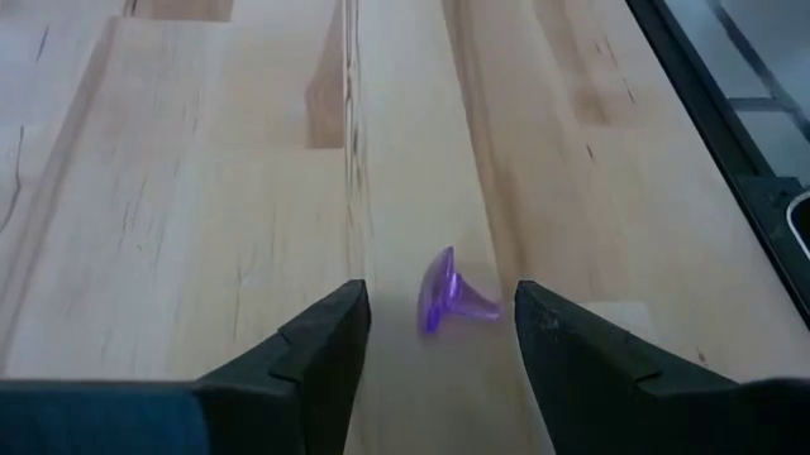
**For alignment with the tiny purple trinket seen at <451, 297>, what lateral step should the arm take?**
Right by 0.2 centimetres.

